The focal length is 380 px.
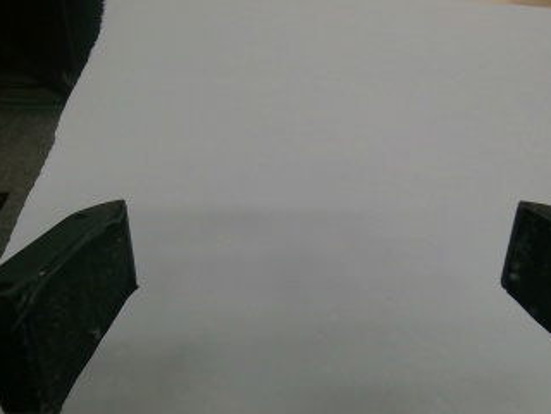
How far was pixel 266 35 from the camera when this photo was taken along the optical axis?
29.8cm

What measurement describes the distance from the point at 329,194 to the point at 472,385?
0.10 meters

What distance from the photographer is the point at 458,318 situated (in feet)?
0.49

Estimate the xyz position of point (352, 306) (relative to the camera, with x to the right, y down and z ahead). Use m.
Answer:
(0.030, 0.039, 0.148)

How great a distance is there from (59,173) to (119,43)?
0.436 feet

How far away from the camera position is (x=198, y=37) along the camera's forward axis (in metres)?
0.29

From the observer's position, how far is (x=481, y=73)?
29.1 centimetres

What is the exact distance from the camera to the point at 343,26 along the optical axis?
0.32m

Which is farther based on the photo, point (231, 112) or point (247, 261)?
point (231, 112)

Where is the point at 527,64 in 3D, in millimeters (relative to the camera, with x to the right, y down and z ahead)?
(213, -120, 310)

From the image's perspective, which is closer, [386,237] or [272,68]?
[386,237]

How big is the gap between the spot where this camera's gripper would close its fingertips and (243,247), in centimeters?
5.9

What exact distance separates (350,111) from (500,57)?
174 mm

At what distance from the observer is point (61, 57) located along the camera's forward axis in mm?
1137

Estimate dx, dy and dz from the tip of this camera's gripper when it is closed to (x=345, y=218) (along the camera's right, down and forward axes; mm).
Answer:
(22, 3, 67)

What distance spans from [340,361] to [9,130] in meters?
1.39

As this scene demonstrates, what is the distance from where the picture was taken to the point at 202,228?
16.7 centimetres

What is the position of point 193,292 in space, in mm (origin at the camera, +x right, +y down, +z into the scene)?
(-32, 33, 146)

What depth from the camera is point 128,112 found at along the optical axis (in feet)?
0.71

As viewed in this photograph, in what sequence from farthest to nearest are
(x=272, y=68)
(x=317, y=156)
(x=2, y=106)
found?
(x=2, y=106), (x=272, y=68), (x=317, y=156)

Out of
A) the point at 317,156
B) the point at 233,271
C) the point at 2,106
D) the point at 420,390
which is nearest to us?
the point at 420,390

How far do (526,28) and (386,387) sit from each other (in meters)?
0.40

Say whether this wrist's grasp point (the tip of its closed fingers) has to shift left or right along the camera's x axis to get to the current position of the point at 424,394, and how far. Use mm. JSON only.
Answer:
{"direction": "right", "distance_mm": 41}

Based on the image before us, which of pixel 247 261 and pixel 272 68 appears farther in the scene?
pixel 272 68

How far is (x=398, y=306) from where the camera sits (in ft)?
0.49

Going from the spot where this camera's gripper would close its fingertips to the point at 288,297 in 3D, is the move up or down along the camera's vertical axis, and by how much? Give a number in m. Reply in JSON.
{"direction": "down", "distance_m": 0.034}

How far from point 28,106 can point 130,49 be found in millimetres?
1255
